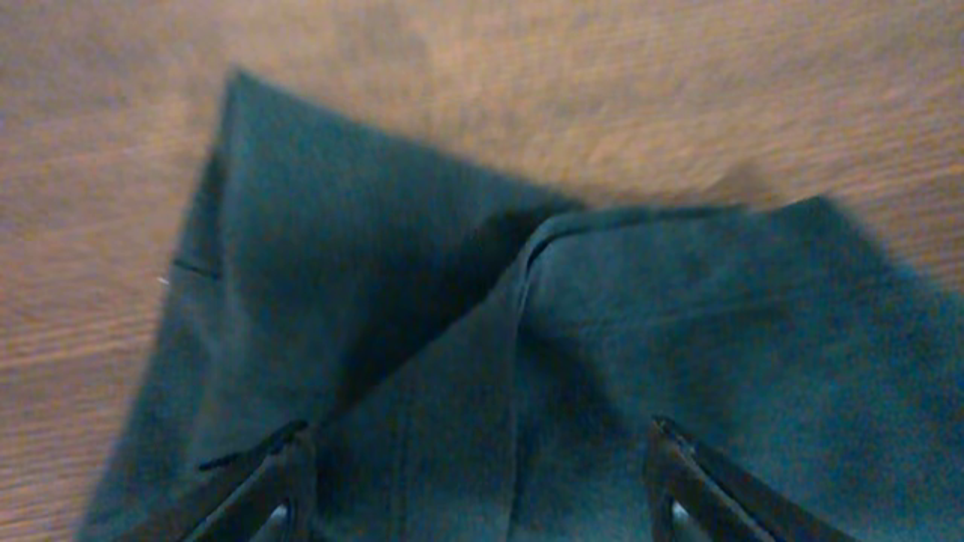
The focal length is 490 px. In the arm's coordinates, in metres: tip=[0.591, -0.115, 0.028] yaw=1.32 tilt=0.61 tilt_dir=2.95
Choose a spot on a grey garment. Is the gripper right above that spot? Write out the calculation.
Grey garment: pixel (413, 306)
Where the gripper would land: (483, 426)
Error right in the image ≈ -0.019 m
Error up in the image ≈ 0.028 m
Image right, in the arm's axes = (cos(yaw), sin(yaw)) = (cos(1.32), sin(1.32)) = (0.248, 0.969)
Image up, in the arm's axes = (-sin(yaw), cos(yaw)) = (-0.969, 0.248)
Move = error right * image right + error up * image up = -0.019 * (0.248, 0.969) + 0.028 * (-0.969, 0.248) = (-0.032, -0.011) m
New position = tip + move = (0.591, -0.115) + (-0.032, -0.011) = (0.559, -0.126) m
Distance to move = sqrt((-0.032)^2 + (-0.011)^2) = 0.034 m
Lined up (within 0.02 m)? 0.034 >= 0.02, so no
